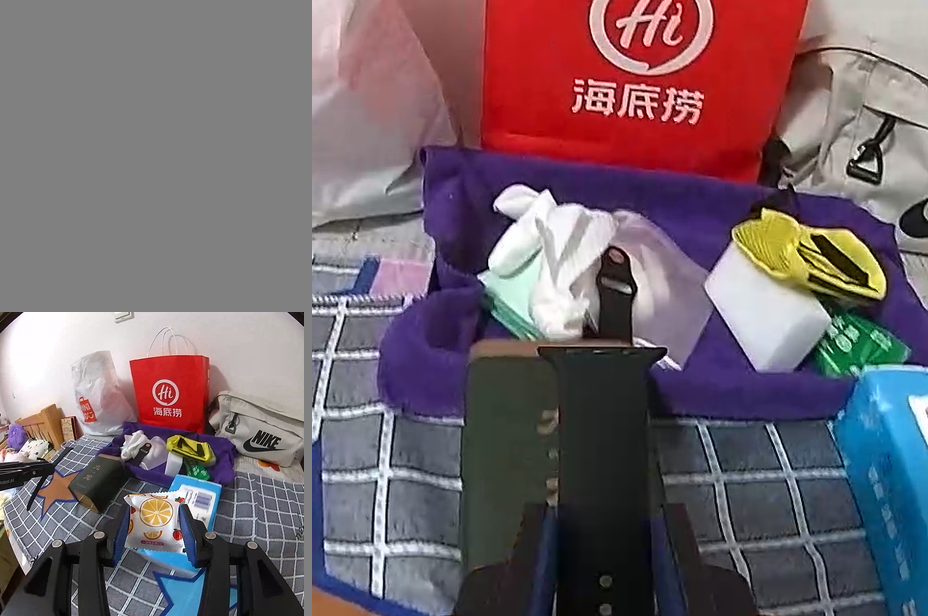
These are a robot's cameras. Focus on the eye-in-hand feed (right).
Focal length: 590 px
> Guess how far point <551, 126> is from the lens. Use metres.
It's 0.433 metres away.
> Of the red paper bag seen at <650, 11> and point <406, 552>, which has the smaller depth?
It's point <406, 552>.
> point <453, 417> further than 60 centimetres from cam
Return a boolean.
false
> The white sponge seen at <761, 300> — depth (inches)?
Roughly 13.9 inches from the viewpoint.
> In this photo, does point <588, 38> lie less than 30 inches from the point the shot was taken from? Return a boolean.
true
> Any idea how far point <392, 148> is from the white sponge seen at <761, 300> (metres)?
Straight line: 0.261 metres.
